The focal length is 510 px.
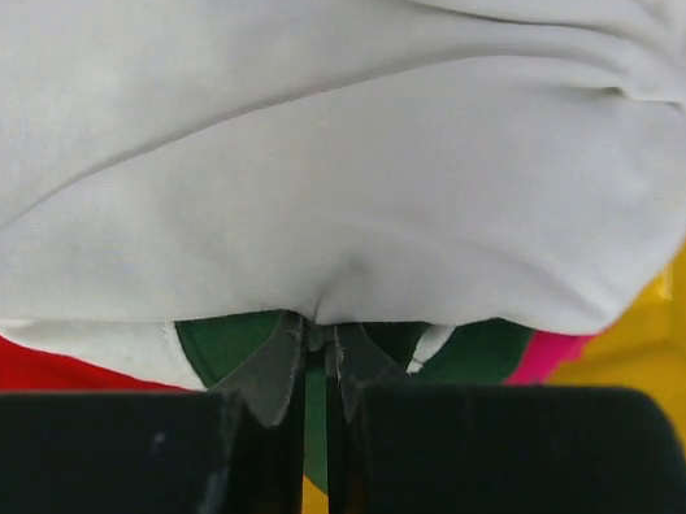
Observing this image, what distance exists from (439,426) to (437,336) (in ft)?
0.380

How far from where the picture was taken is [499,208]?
0.138m

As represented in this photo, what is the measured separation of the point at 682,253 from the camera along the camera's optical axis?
227mm

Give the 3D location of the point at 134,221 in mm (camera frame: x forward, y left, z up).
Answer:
(130, 54, 9)

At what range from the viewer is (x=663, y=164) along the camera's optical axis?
0.147 meters

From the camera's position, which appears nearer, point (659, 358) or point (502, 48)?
point (502, 48)

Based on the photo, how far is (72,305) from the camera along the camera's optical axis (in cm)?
13.0

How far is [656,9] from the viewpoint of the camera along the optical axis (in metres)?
0.149

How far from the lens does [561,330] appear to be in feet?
0.484

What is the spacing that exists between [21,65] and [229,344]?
8.7 cm

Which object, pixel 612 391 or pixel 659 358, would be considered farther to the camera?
pixel 659 358

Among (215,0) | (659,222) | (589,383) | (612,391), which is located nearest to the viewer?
(612,391)

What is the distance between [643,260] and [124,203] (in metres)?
0.146

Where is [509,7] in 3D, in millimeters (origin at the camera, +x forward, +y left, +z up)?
(129, -43, 64)

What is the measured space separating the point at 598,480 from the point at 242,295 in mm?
111

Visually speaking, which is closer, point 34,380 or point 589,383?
point 34,380

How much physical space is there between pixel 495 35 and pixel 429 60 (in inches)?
0.73

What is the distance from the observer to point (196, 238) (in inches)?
5.17

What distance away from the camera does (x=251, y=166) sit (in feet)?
0.431

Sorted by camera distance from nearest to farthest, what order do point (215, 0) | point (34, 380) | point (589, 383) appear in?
point (215, 0) < point (34, 380) < point (589, 383)

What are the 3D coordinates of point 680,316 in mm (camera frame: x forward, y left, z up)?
(242, -159, -28)

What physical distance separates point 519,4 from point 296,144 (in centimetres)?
6.8

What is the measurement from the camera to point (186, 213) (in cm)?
13.1
